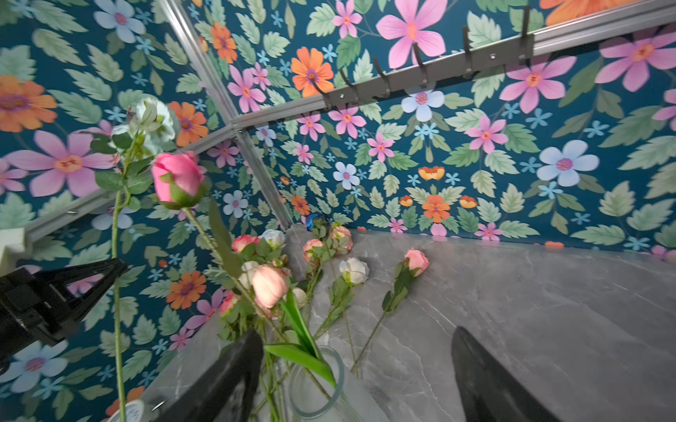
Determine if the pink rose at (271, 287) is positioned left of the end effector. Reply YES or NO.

YES

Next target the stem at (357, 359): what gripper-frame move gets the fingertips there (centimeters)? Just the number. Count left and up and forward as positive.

(-1.5, -36.7, 22.4)

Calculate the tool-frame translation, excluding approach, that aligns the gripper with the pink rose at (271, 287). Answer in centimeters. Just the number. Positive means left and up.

(8.4, -9.9)

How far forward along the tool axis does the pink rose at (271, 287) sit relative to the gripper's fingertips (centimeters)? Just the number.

12.7

